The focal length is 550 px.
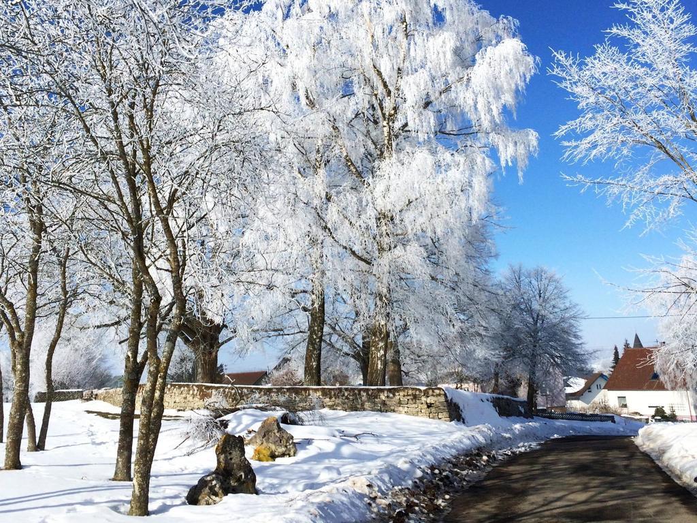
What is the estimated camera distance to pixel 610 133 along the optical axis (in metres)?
9.02

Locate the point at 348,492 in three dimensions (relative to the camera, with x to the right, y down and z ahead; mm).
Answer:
(4, 2568, 6168)

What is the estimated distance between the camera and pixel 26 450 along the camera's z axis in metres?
11.1

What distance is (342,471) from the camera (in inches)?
309

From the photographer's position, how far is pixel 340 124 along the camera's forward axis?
53.5ft

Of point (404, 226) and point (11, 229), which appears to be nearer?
point (11, 229)

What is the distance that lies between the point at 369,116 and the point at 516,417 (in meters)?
13.3

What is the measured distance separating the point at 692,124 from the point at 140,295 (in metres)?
8.46

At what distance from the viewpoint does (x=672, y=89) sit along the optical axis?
866cm

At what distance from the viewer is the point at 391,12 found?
16.3 metres

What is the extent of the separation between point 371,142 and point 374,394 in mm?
7695

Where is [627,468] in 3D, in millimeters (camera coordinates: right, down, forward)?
(4734, 3520, 9398)

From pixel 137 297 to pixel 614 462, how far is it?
8875 mm

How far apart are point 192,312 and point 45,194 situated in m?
2.44

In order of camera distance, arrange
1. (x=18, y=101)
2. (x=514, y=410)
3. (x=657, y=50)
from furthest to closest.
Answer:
1. (x=514, y=410)
2. (x=657, y=50)
3. (x=18, y=101)

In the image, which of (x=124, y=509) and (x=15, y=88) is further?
(x=124, y=509)

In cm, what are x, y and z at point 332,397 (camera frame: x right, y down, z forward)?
(-43, 365, 1488)

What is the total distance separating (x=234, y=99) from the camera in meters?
6.65

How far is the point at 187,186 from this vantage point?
6555mm

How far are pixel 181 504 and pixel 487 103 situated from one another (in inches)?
525

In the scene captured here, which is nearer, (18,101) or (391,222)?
(18,101)

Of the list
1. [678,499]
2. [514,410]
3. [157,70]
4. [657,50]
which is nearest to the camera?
[157,70]

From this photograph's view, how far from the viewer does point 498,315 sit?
1994cm
